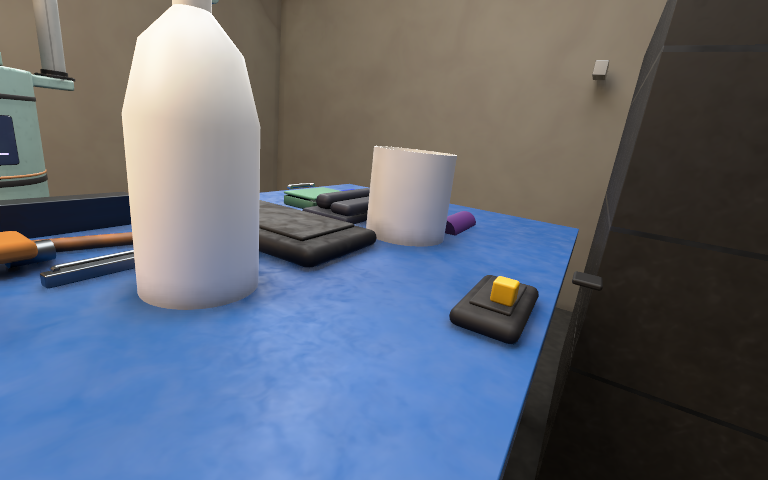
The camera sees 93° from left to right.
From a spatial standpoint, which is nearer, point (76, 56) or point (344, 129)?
point (76, 56)

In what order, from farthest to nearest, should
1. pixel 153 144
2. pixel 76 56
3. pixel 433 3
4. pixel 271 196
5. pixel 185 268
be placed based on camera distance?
pixel 433 3
pixel 76 56
pixel 271 196
pixel 185 268
pixel 153 144

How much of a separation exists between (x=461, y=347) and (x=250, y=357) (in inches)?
9.17

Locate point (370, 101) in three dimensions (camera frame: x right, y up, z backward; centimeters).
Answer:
(-10.2, 104.3, -274.3)

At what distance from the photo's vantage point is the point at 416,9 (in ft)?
8.005

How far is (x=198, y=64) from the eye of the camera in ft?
1.261

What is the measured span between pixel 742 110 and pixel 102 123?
2750mm

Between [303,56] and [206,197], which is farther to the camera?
[303,56]

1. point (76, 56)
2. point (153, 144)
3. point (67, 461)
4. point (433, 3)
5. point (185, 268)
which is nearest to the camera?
point (67, 461)

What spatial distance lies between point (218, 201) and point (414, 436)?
32.3 centimetres

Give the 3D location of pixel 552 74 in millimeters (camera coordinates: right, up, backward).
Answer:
(979, 961, -2116)

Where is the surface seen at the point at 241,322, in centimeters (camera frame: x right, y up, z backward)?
(-16.7, -9.7, -42.7)

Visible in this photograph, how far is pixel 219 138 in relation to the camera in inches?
15.89

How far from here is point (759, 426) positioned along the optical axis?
718mm

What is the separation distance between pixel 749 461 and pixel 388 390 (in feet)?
2.916

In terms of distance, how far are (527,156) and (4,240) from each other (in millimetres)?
2326

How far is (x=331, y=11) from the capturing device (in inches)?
108.87

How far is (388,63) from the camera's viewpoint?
2613 mm

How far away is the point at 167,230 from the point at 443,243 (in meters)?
0.582

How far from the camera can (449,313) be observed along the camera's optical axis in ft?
1.664

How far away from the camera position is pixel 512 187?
2.346 metres

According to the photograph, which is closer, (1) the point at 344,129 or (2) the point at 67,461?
(2) the point at 67,461

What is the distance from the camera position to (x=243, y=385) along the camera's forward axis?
12.87 inches
